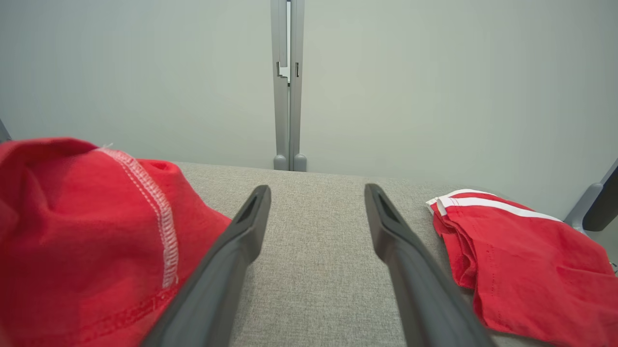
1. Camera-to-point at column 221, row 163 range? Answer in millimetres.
around 732 millimeters
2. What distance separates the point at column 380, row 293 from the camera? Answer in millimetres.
around 206 millimeters
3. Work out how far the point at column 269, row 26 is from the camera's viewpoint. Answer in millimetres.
around 547 millimeters
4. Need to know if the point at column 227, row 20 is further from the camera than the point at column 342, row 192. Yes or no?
yes
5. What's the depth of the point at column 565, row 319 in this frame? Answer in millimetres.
around 166 millimeters
